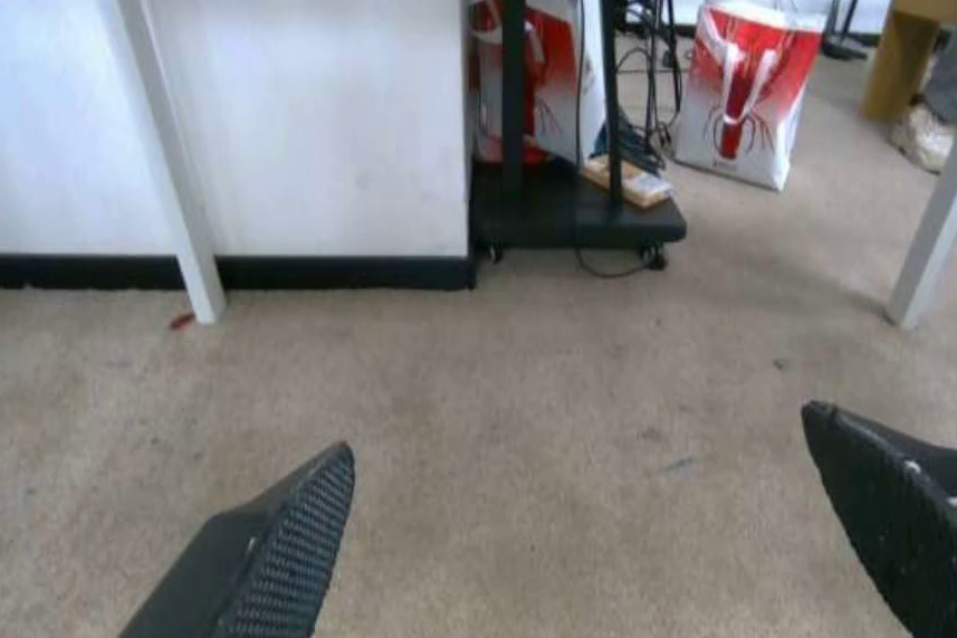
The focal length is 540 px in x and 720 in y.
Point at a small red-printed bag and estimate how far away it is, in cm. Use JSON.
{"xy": [747, 91], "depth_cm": 130.0}
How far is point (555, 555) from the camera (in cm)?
60.5
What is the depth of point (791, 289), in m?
1.04
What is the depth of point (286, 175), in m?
0.86
